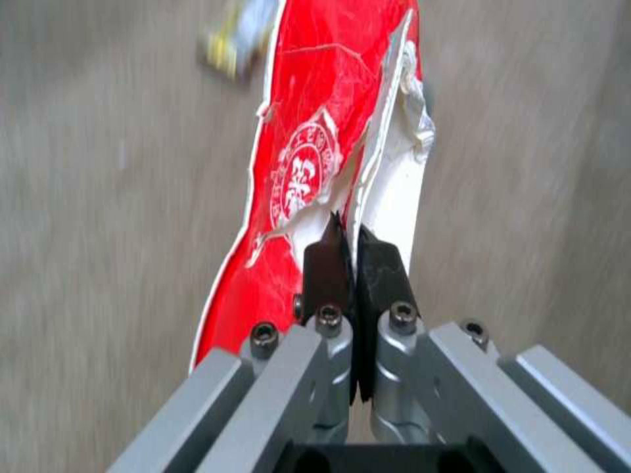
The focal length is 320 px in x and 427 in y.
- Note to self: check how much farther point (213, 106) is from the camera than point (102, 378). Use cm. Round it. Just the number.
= 12
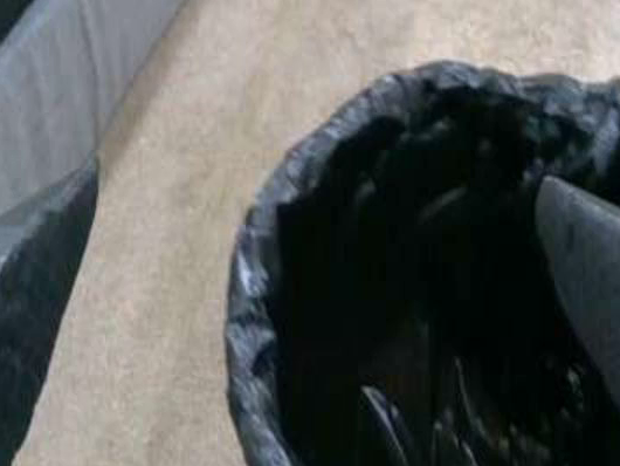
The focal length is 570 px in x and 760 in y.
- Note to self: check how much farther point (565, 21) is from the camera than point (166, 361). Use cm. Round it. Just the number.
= 32
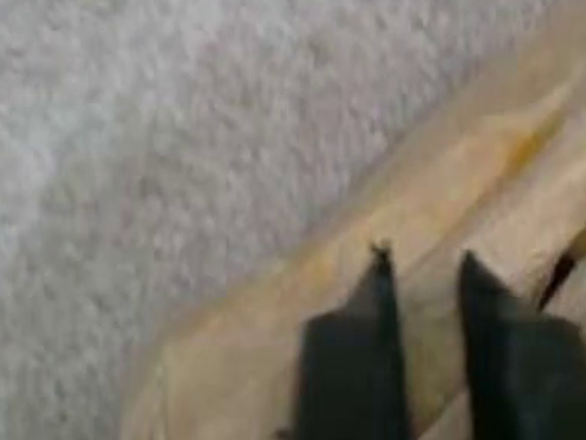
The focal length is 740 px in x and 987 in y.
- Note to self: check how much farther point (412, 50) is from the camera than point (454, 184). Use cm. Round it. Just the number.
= 4
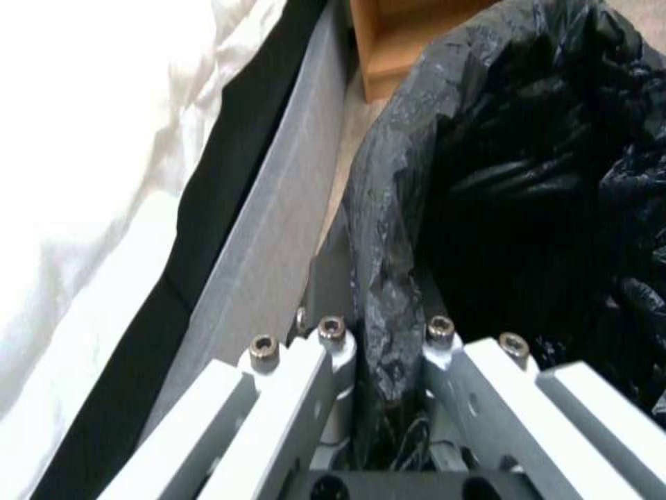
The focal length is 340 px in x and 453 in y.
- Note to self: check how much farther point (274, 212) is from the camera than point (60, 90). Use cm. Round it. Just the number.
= 34
